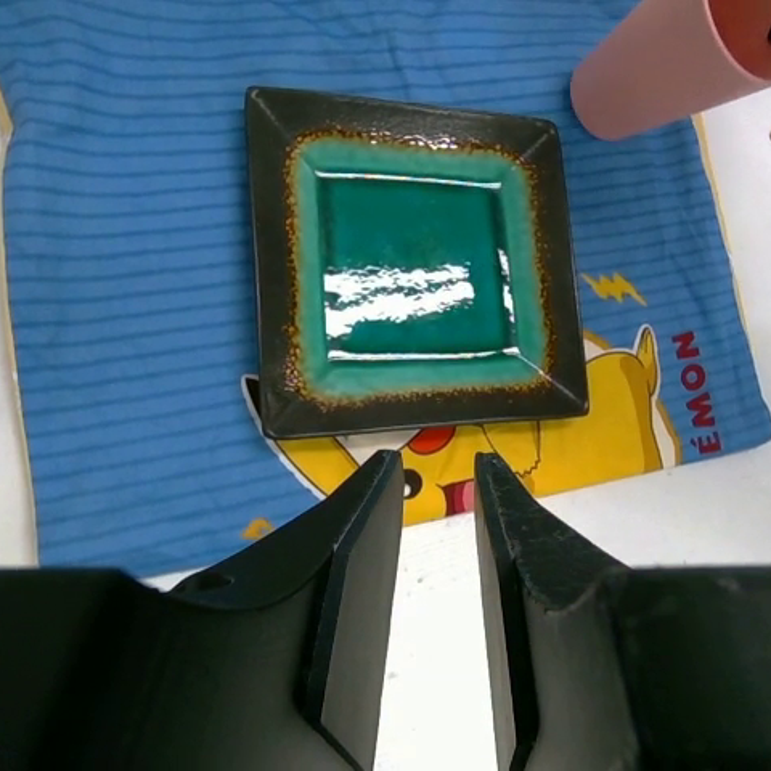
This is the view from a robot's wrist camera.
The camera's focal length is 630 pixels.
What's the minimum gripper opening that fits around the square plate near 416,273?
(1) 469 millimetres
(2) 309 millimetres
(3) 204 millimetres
3
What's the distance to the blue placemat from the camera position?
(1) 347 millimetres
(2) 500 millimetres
1
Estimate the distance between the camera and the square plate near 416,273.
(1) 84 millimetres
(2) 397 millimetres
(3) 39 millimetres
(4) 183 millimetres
2
